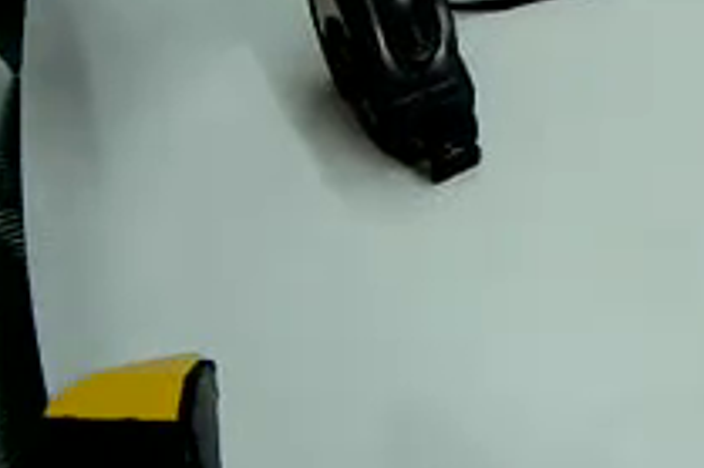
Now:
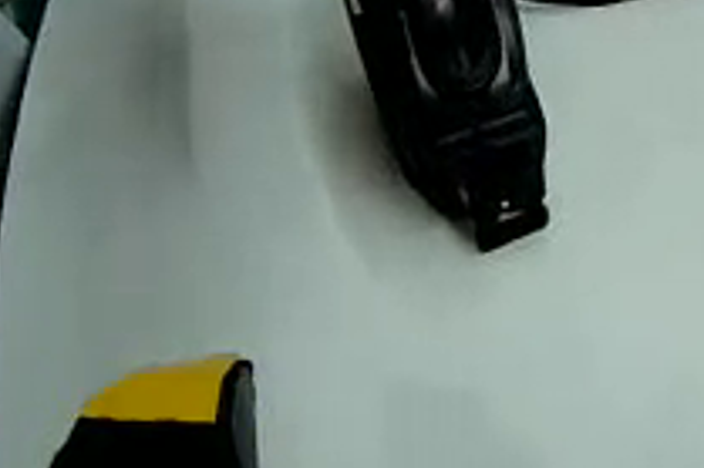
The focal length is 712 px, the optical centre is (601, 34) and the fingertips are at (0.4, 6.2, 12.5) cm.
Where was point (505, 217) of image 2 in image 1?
[451, 154]
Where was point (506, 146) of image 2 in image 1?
[448, 104]
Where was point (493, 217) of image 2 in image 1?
[442, 156]
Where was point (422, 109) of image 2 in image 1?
[384, 79]
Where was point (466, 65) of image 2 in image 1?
[420, 40]
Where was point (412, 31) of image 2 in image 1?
[378, 17]
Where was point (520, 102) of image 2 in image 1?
[455, 71]
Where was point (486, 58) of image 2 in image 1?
[432, 38]
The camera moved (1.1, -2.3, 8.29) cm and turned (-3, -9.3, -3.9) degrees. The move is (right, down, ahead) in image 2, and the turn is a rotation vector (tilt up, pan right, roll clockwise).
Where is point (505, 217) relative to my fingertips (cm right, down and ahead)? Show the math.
Same point in image 1: (451, 154)
Lens distortion: small
Corrected for the turn = (451, 154) rotated by (3, 9.3, 3.9) degrees = (563, 108)
Shift in y = 108 - 217 = -109 px
Pixels from centre = 108 - 34 = 74 px
Depth = (focal length * move down - pixels from centre * move ahead) / shift = (712 * (-2.3) - 74 * 8.29) / (-109) = (-1637.6 - 613.46) / (-109) = -2251.06 / (-109) = 20.7 cm
Right of the camera ~ -2.9 cm
Down from the camera ~ 5.4 cm
From the fingertips = (right, down, depth) - fingertips = (-2.9, 5.4, 20.7) - (0.4, 6.2, 12.5) = (-3.3, -0.8, 8.2) cm
Would closing now pinch that exact spot? no
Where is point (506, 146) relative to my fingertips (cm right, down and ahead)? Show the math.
Same point in image 1: (448, 104)
Lens distortion: small
Corrected for the turn = (448, 104) rotated by (3, 9.3, 3.9) degrees = (563, 59)
Shift in y = 59 - 146 = -87 px
Pixels from centre = 59 - 34 = 25 px
Depth = (focal length * move down - pixels from centre * move ahead) / shift = (712 * (-2.3) - 25 * 8.29) / (-87) = (-1637.6 - 207.25) / (-87) = -1844.85 / (-87) = 21.2 cm
Right of the camera = (x - centre x) * depth / focal length = (506 - 601) * 21.2 / 712 = -2.8 cm
Down from the camera = (y - centre y) * depth / focal length = (146 - 34) * 21.2 / 712 = 3.3 cm
From the fingertips = (right, down, depth) - fingertips = (-2.8, 3.3, 21.2) - (0.4, 6.2, 12.5) = (-3.2, -2.9, 8.7) cm
Would closing now pinch that exact spot? no
